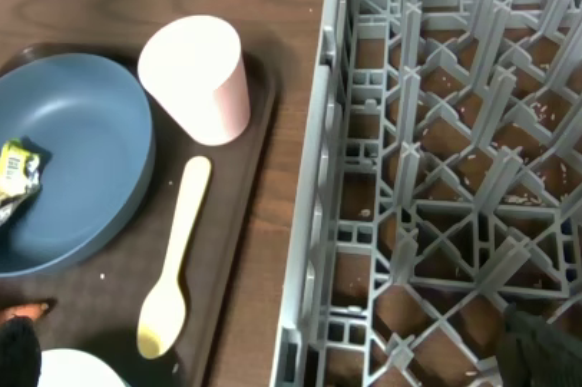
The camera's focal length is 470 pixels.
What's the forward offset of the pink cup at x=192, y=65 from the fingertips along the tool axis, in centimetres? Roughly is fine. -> 28
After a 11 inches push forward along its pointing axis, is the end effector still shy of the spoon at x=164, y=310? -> No
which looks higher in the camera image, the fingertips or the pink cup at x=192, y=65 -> The pink cup at x=192, y=65
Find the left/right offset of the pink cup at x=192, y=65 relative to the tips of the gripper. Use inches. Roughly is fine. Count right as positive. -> -2
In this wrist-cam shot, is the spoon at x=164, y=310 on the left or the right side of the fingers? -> left
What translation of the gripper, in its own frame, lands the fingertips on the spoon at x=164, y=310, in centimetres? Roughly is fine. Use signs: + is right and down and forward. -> -7, 15, 19
